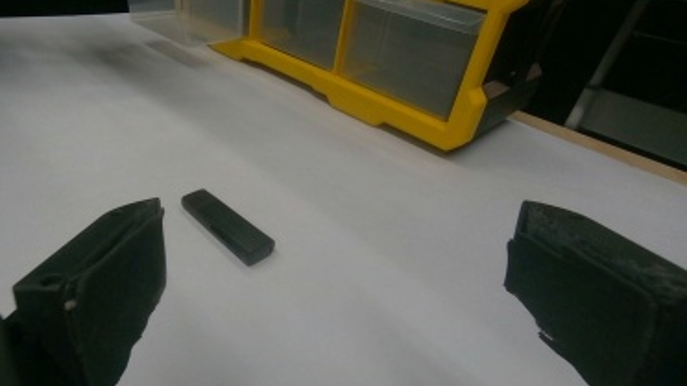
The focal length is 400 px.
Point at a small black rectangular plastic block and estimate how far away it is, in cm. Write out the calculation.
Pixel: (239, 235)
Opposite edges: (216, 237), (237, 214)
Apparent size = √((237 − 216)² + (237 − 214)²) = 31 px
Real size ≈ 1.7 cm
Distance from the camera = focal length × real size / apparent size = 400 × 1.7 / 31 = 21.9 cm
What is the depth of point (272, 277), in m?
0.196
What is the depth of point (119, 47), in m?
0.443
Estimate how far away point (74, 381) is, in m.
0.064
